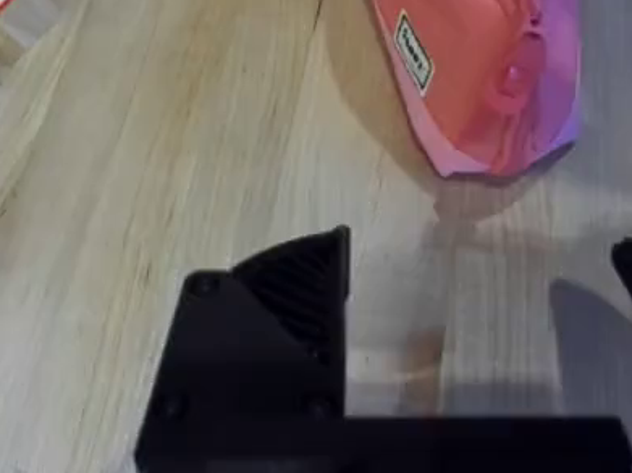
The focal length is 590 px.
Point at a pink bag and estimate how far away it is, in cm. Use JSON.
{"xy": [479, 31], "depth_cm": 23.8}
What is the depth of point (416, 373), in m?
0.263
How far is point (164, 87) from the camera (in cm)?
32.6
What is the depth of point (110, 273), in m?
0.289
